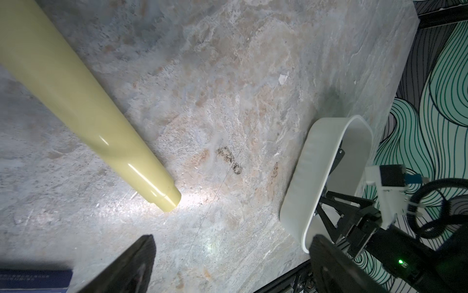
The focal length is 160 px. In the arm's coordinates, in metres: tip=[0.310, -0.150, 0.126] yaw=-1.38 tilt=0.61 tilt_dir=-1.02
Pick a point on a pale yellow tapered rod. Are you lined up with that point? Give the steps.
Pale yellow tapered rod: at (83, 108)
Going straight down, the gripper lands at: (175, 172)
Error right in the picture ≈ -0.064 m
Error up in the picture ≈ 0.069 m
Picture right, in the arm's axes = (cos(yaw), sin(yaw)) = (cos(-1.38), sin(-1.38)) = (0.190, -0.982)
Picture up, in the arm's axes = (-sin(yaw), cos(yaw)) = (0.982, 0.190)
Move = error right × picture right + error up × picture up = -0.064 × (0.190, -0.982) + 0.069 × (0.982, 0.190) = (0.056, 0.076) m
New position = tip + move = (0.310, -0.150) + (0.056, 0.076) = (0.366, -0.074) m
Length of the move = √(0.056² + 0.076²) = 0.094 m
Lined up (within 0.02 m)? 0.094 ≥ 0.02, so no
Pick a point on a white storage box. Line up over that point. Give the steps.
White storage box: at (311, 172)
Going straight down, the gripper lands at: (175, 172)
Error right in the picture ≈ 0.218 m
Error up in the picture ≈ -0.038 m
Picture right, in the arm's axes = (cos(yaw), sin(yaw)) = (cos(-1.38), sin(-1.38)) = (0.190, -0.982)
Picture up, in the arm's axes = (-sin(yaw), cos(yaw)) = (0.982, 0.190)
Move = error right × picture right + error up × picture up = 0.218 × (0.190, -0.982) + (-0.038) × (0.982, 0.190) = (0.004, -0.221) m
New position = tip + move = (0.310, -0.150) + (0.004, -0.221) = (0.314, -0.371) m
Length of the move = √(0.004² + (-0.221)²) = 0.221 m
Lined up before the move (within 0.02 m)? 0.221 ≥ 0.02, so no
